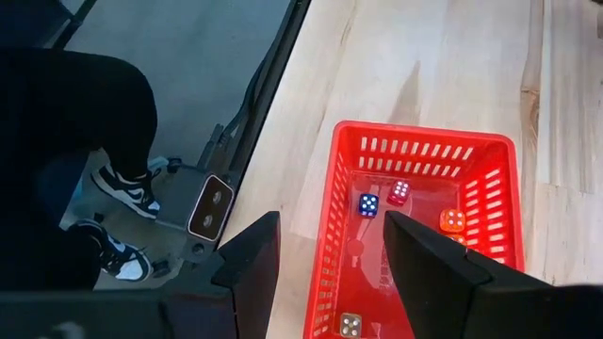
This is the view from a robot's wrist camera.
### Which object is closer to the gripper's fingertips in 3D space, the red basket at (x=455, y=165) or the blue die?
The blue die

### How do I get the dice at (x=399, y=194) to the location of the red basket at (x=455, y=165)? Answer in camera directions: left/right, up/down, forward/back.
4.0cm right, 2.2cm up and 0.6cm back

